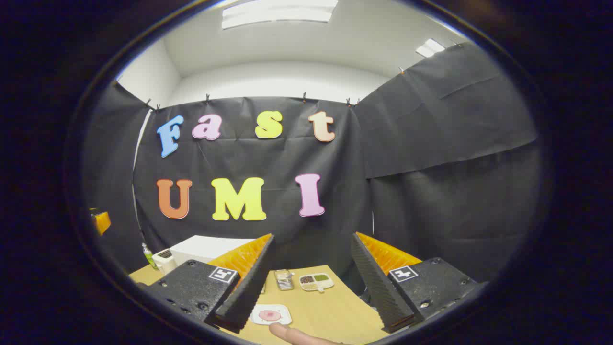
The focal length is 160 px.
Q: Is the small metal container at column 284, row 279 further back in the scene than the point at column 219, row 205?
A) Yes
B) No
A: B) No
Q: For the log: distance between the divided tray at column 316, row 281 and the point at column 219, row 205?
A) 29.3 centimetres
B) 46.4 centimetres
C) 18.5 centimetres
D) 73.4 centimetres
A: D) 73.4 centimetres
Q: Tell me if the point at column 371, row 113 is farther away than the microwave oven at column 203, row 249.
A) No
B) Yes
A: B) Yes
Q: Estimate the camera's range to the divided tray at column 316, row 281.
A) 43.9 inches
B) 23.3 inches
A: B) 23.3 inches
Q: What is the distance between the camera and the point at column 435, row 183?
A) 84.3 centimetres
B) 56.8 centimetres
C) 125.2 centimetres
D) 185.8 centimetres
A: B) 56.8 centimetres
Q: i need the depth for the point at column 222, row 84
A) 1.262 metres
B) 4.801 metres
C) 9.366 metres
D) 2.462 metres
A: A) 1.262 metres
